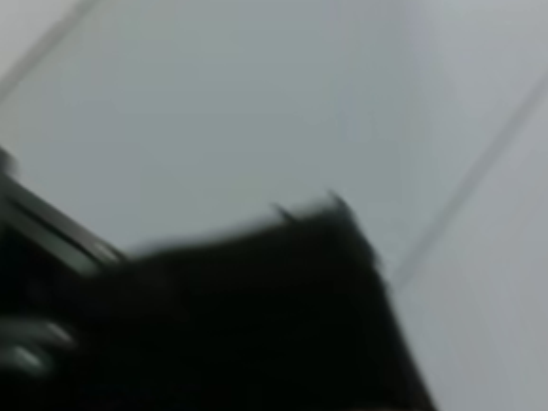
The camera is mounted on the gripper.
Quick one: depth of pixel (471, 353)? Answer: 64.8 cm
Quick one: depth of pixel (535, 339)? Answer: 64.3 cm
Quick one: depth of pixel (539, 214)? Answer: 69.4 cm
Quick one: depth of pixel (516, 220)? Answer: 69.5 cm
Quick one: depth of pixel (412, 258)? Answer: 69.4 cm
